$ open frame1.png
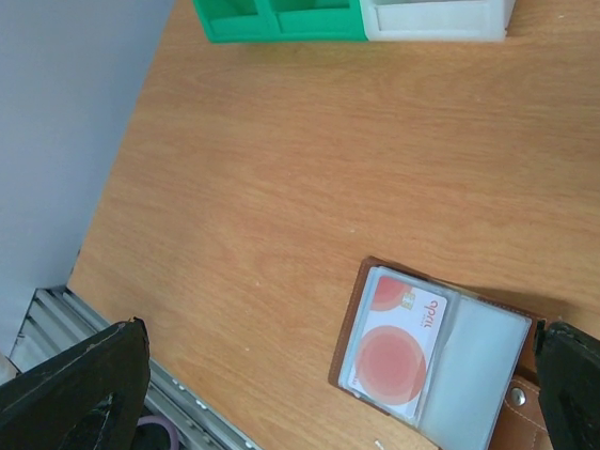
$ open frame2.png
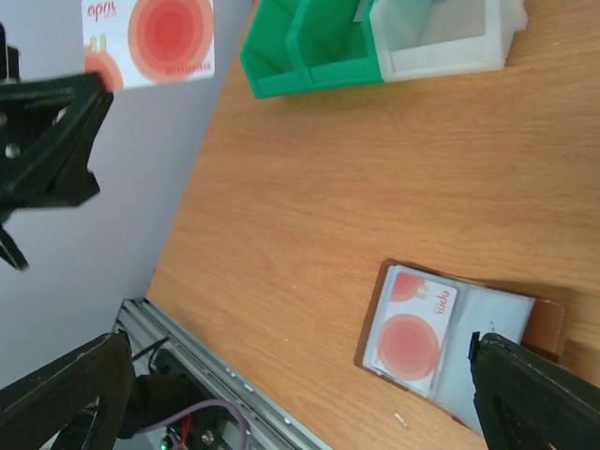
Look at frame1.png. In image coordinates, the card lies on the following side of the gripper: right.
